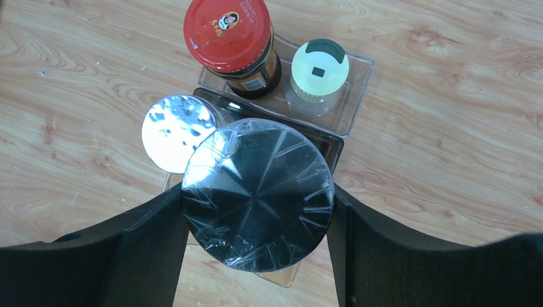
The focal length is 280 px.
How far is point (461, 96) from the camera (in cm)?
31.5
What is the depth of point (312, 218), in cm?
12.0
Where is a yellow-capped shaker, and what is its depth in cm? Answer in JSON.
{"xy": [319, 70], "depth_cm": 22.3}
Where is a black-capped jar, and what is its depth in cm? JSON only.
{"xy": [258, 192], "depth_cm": 11.9}
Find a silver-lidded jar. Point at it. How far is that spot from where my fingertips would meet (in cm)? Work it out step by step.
Where the fingertips would meet: at (258, 188), depth ≈ 14.9 cm
Silver-lidded jar: at (178, 131), depth ≈ 19.3 cm
Forward = object depth − fingertip depth = 19.3 − 14.9 = 4.4 cm
Right of the fingertips ≈ -5.8 cm
Down from the fingertips ≈ -3.4 cm
Total distance = √(forward² + right² + down²) = √(4.4² + (-5.8)² + (-3.4)²) = 8.0 cm
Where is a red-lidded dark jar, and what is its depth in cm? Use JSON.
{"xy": [229, 35], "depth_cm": 20.0}
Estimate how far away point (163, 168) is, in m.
0.20
